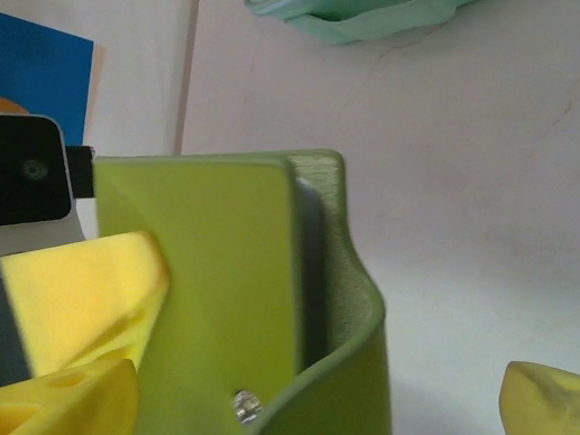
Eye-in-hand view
Q1. Do you think point (490, 416) or point (376, 434) is closer to the camera?
A1. Point (376, 434)

Q2. Where along the depth axis is point (466, 89), counting from the camera?
A2. 28.2 cm

Q3. What depth does the camera see point (79, 407) at?
A3. 7.5 cm

Q4. From the camera, how far is point (190, 21)?
A4. 70.2 cm

Q5. Depth estimate for point (194, 309), please.
A5. 9.7 cm

Q6. Measure point (129, 372) to point (190, 21), straight line.
A6. 70.8 cm

Q7. Give me the direct distance from point (490, 416) to point (376, 434).
A7. 20.7 cm

Q8. Find the distance between point (466, 89) and point (79, 407).
A8. 28.1 cm

